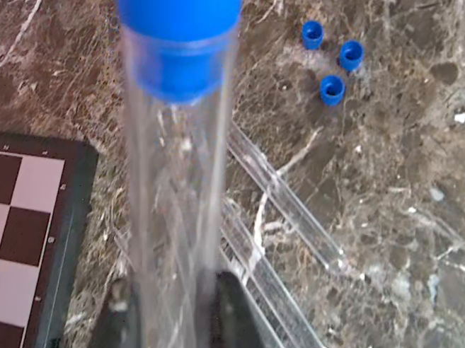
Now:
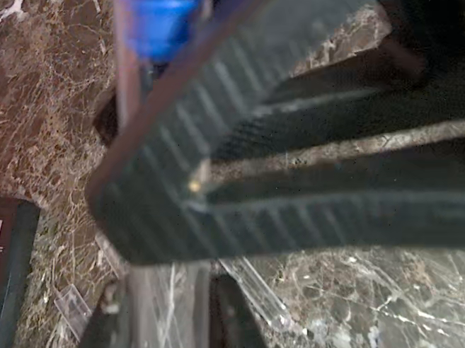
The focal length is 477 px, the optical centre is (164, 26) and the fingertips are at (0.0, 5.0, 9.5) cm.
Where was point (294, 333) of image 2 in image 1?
[351, 277]
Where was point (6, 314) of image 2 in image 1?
[69, 248]
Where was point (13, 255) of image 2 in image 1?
[75, 194]
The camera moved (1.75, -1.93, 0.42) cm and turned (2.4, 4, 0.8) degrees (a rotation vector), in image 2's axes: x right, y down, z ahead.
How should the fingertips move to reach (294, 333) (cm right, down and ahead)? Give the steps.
Match in image 1: (351, 277)
Lens distortion: small, but non-square pixels can throw off triangulation
Estimated depth ≈ 28.9 cm
Right of the camera ≈ 7.9 cm
Down from the camera ≈ 17.5 cm
From the fingertips = (right, down, depth) − fingertips = (7.9, 17.5, 28.9) − (0.0, 5.0, 9.5) = (7.9, 12.5, 19.4) cm
Is that point where the fingertips would close? no
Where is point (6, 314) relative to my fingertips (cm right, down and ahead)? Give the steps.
Match in image 1: (69, 248)
Lens distortion: small, but non-square pixels can throw off triangulation
Estimated depth ≈ 30.4 cm
Right of the camera ≈ -10.0 cm
Down from the camera ≈ 17.2 cm
From the fingertips = (right, down, depth) − fingertips = (-10.0, 17.2, 30.4) − (0.0, 5.0, 9.5) = (-10.0, 12.2, 20.9) cm
Is that point where the fingertips would close? no
